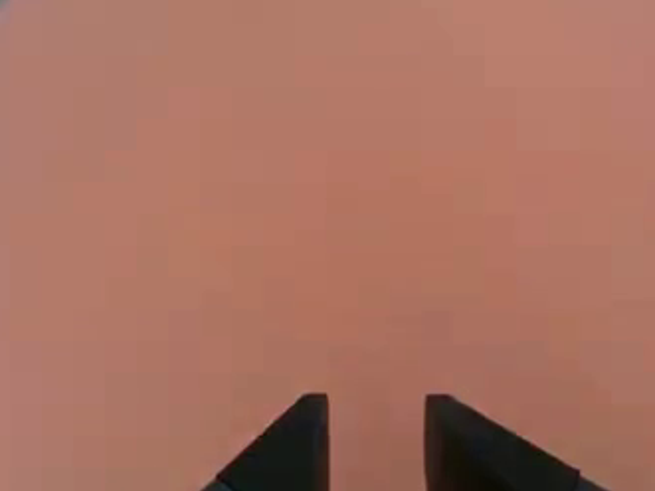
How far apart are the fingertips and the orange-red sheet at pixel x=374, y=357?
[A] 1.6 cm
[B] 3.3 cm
[B]
